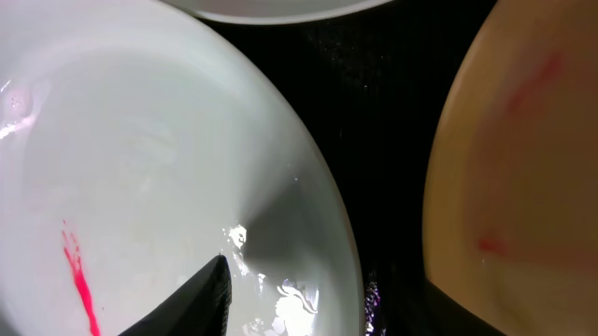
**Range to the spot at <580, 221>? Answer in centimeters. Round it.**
I'd say 8 centimeters.

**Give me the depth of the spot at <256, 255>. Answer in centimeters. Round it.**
Around 10 centimeters.

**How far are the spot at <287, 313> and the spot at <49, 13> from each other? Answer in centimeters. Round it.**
Roughly 13 centimeters in a straight line.

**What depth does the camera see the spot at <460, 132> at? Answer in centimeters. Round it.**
8 centimeters, roughly.

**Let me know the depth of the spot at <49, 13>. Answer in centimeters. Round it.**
Maybe 11 centimeters.

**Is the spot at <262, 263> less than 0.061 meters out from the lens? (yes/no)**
No

